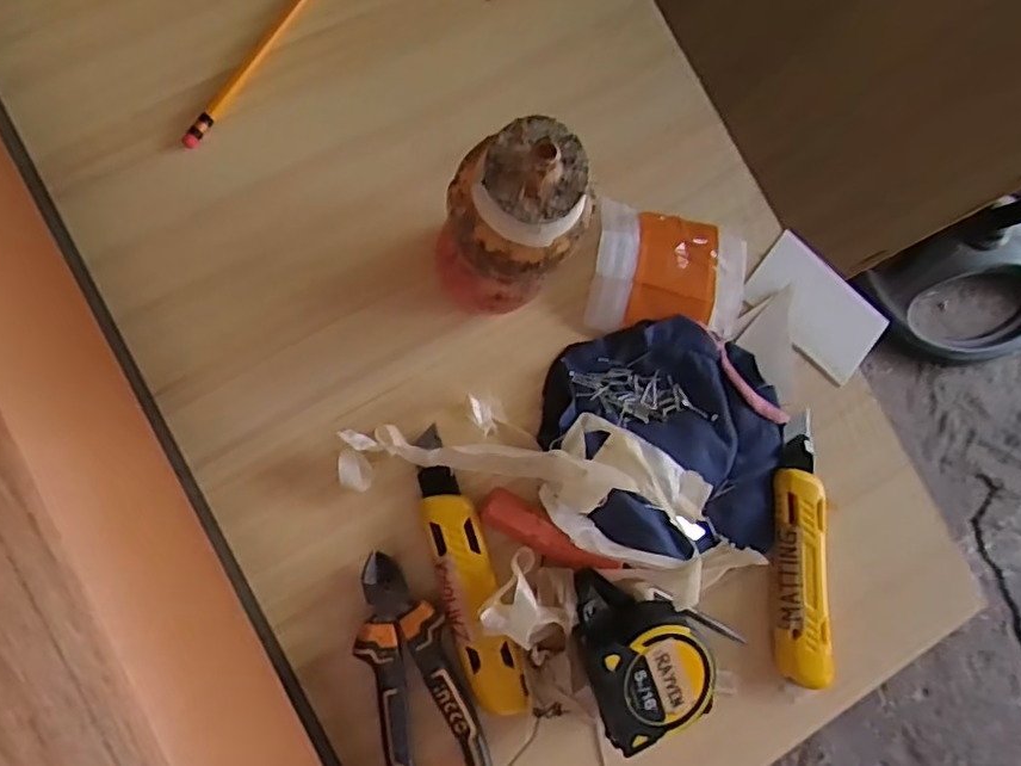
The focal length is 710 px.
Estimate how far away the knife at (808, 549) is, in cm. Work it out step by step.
Edges: (793, 416), (806, 689)
True span parallel to the image plane ~ 16.5 cm
Span in pixels = sqrt((806 - 793)**2 + (689 - 416)**2) = 273 px
Depth = focal length * true span / span in pixels = 710 * 16.5 / 273 = 42.9 cm
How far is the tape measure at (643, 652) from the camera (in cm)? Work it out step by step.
Edges: (582, 569), (645, 750)
True span parallel to the image plane ~ 10.8 cm
Span in pixels = sqrt((645 - 582)**2 + (750 - 569)**2) = 192 px
Depth = focal length * true span / span in pixels = 710 * 10.8 / 192 = 39.9 cm
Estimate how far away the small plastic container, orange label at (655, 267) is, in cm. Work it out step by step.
Edges: (595, 267), (746, 267)
True span parallel to the image plane ~ 9.2 cm
Span in pixels = 746 - 595 = 151 px
Depth = focal length * true span / span in pixels = 710 * 9.2 / 151 = 43.3 cm
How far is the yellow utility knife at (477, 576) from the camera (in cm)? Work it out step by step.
Edges: (430, 466), (509, 715)
True span parallel to the image plane ~ 14.6 cm
Span in pixels = sqrt((509 - 430)**2 + (715 - 466)**2) = 261 px
Depth = focal length * true span / span in pixels = 710 * 14.6 / 261 = 39.7 cm
